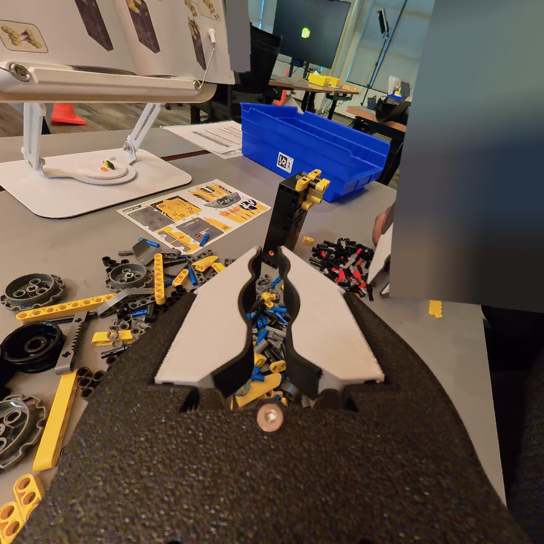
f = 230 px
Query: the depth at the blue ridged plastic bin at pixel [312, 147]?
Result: about 43.0 cm
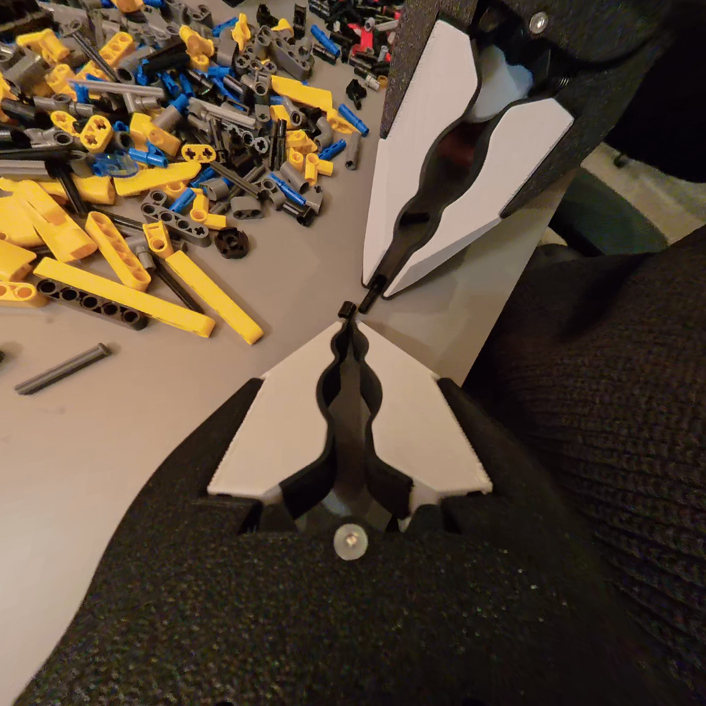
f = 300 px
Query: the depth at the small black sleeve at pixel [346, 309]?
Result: about 15.5 cm
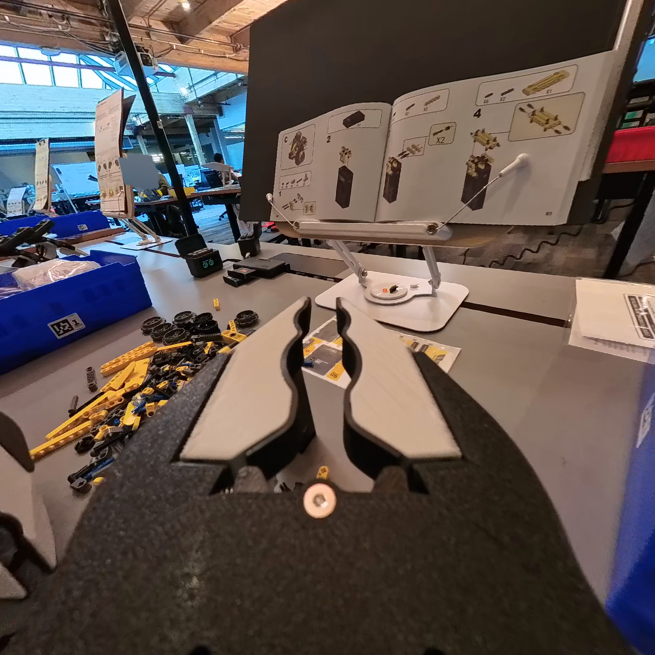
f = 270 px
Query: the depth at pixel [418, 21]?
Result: about 28.0 cm
